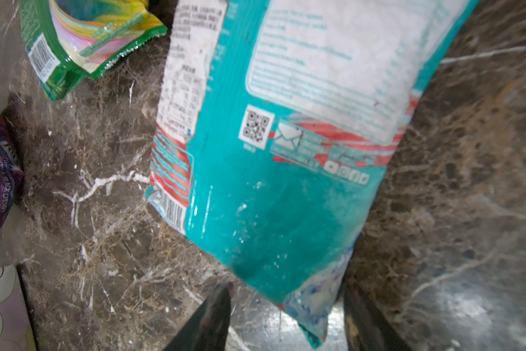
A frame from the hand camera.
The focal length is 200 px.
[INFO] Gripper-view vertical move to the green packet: up
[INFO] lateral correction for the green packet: left
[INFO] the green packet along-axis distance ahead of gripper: 9.0 cm
